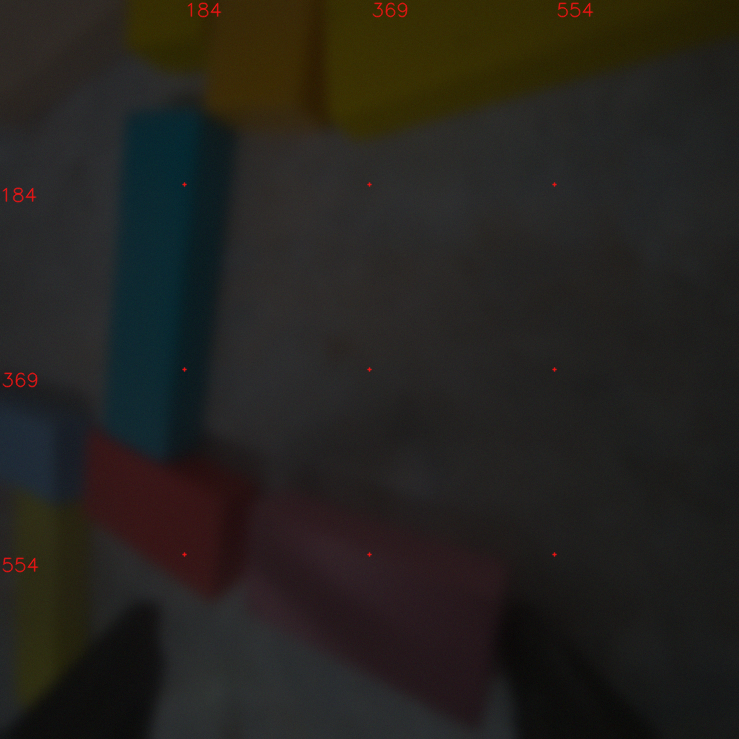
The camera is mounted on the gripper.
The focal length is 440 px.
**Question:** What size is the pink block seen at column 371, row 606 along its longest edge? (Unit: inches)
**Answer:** 2.4

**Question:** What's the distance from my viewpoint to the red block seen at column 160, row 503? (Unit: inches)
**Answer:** 5.1

